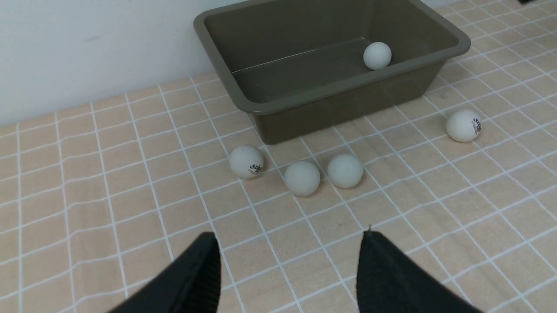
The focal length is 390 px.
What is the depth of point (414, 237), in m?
0.410
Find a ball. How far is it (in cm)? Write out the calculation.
Location: (345, 168)
Endpoints: (327, 171), (363, 171)
Apparent span = 363 - 327 = 36 px
Actual span ≈ 3.9 cm
Depth = focal length · actual span / apparent span = 390 · 3.9 / 36 = 42.2 cm
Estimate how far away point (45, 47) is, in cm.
49.5
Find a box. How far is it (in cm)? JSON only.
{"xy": [285, 46], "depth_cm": 61.0}
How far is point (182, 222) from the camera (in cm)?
42.7
